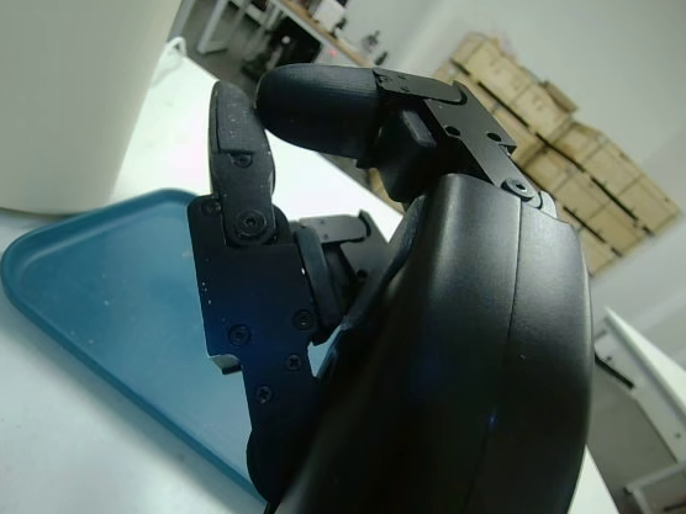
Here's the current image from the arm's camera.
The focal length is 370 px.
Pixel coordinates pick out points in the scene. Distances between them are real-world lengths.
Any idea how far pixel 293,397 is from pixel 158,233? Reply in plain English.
Best guess: 9.2 inches.
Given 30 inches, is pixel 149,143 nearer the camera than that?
yes
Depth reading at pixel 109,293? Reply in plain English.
8.2 inches from the camera.
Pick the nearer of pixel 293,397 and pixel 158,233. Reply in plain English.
Pixel 293,397 is closer.
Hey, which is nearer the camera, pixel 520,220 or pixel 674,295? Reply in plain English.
Should be pixel 520,220.
